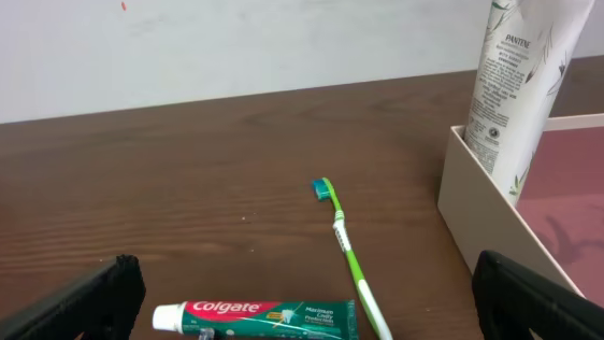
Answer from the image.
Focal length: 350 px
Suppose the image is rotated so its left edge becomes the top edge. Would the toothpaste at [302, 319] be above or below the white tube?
above
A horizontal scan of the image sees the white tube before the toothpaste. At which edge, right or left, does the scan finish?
left
